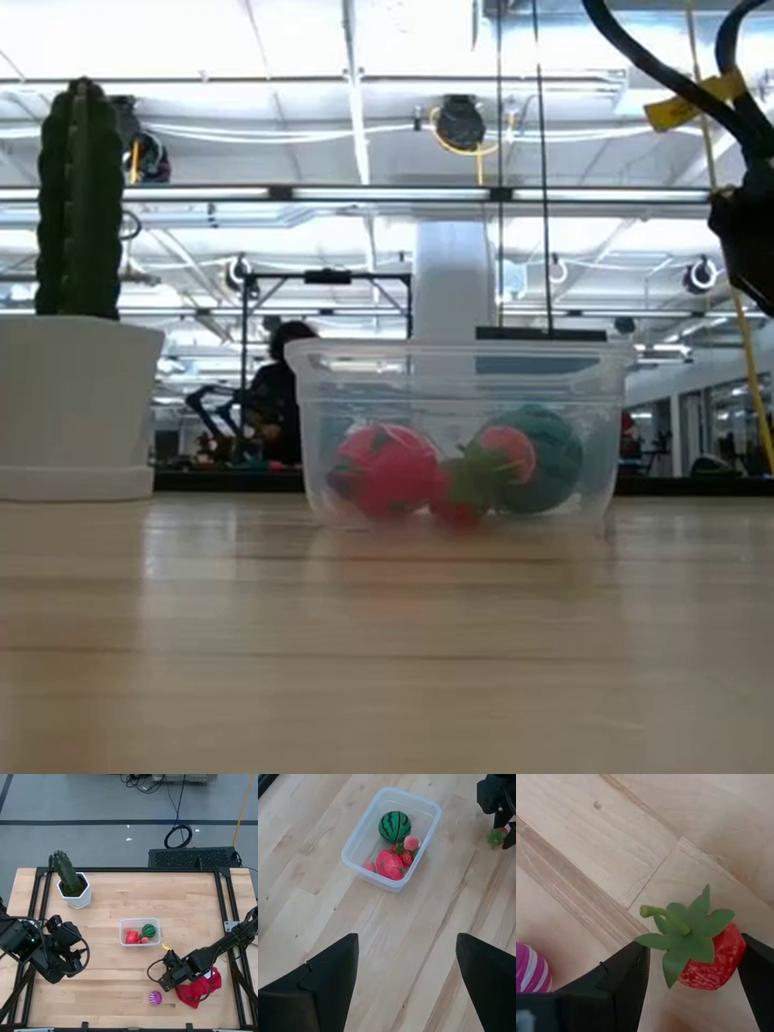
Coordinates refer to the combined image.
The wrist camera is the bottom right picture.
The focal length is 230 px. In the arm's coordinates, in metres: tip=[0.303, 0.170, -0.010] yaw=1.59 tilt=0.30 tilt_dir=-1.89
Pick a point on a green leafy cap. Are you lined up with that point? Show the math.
Green leafy cap: at (686, 929)
Where the gripper would land: (692, 944)
Offset right in the picture ≈ 0.002 m
Offset up in the picture ≈ 0.016 m
Picture right, in the arm's axes = (cos(yaw), sin(yaw)) = (cos(1.59), sin(1.59)) = (-0.019, 1.000)
Picture up, in the arm's axes = (-sin(yaw), cos(yaw)) = (-1.000, -0.019)
Move = offset right × picture right + offset up × picture up = 0.002 × (-0.019, 1.000) + 0.016 × (-1.000, -0.019) = (-0.016, 0.002) m
Goal = tip + move = (0.303, 0.170) + (-0.016, 0.002) = (0.287, 0.172) m
Distance to move = √((-0.016)² + 0.002²) = 0.016 m
Lined up (within 0.02 m)? 0.016 < 0.02, so yes
